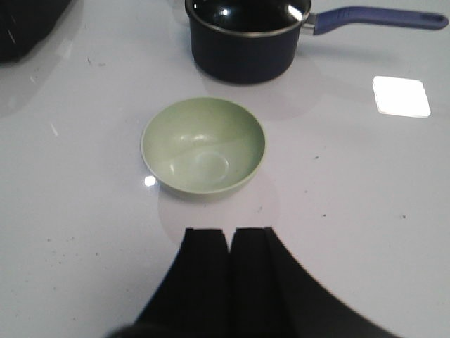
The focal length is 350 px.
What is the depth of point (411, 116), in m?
0.482
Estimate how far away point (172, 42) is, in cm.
56.7
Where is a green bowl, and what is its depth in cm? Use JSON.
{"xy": [204, 144], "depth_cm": 44.6}
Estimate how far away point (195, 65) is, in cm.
53.5
